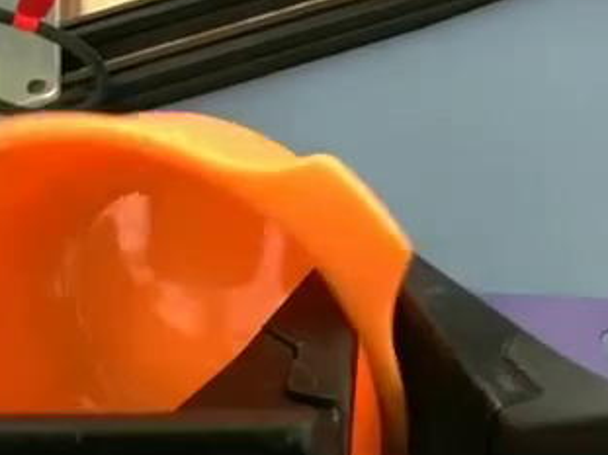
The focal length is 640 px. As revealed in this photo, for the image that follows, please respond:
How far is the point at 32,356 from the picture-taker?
122mm

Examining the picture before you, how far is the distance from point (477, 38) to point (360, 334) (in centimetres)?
24.8

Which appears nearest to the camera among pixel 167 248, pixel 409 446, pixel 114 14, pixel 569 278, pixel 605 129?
pixel 409 446

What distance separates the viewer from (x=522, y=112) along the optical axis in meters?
0.263

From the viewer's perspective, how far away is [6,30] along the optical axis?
0.323 metres

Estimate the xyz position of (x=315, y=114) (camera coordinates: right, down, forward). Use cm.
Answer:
(0.5, -5.1, 28.4)

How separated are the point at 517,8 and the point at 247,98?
0.140 metres

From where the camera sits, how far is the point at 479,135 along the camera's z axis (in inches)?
10.22

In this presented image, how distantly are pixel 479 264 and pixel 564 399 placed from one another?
0.545ft

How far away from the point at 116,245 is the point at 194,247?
0.015 meters

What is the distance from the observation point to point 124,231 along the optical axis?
123 millimetres

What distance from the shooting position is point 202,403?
0.063 metres

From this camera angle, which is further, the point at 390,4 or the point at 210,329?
the point at 390,4

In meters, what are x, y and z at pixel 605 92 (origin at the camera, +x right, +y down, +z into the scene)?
(0.127, -0.057, 0.262)

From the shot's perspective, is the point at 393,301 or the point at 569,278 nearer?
the point at 393,301

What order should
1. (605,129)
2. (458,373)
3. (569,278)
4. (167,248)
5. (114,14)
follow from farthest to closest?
(114,14) → (605,129) → (569,278) → (167,248) → (458,373)

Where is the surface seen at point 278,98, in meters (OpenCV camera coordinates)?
(-0.012, -0.060, 0.295)

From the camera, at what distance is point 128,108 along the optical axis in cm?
30.3

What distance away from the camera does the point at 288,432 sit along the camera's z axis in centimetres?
3.7

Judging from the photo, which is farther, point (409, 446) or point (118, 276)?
point (118, 276)

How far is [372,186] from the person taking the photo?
253 mm

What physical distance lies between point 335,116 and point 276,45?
0.050 meters

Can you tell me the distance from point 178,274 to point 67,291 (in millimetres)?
22
